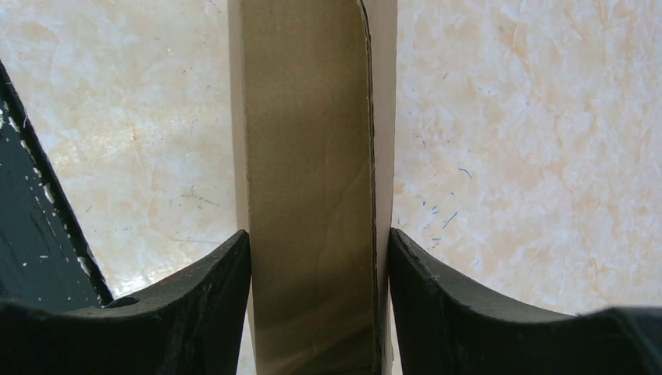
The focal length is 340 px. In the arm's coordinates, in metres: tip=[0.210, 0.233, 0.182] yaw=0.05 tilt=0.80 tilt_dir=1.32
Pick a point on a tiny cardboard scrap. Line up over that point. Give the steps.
Tiny cardboard scrap: at (313, 46)
Where the gripper would land: (322, 236)
Error right in the picture ≈ -0.008 m
Error up in the picture ≈ 0.075 m
Picture right, in the arm's axes = (cos(yaw), sin(yaw)) = (cos(0.05), sin(0.05)) = (0.999, 0.050)
Picture up, in the arm's axes = (-sin(yaw), cos(yaw)) = (-0.050, 0.999)
Move = error right × picture right + error up × picture up = -0.008 × (0.999, 0.050) + 0.075 × (-0.050, 0.999) = (-0.012, 0.075) m
Goal = tip + move = (0.210, 0.233) + (-0.012, 0.075) = (0.198, 0.308) m
Length of the move = √((-0.012)² + 0.075²) = 0.076 m
Lined up before moving (within 0.02 m)? 0.076 ≥ 0.02, so no
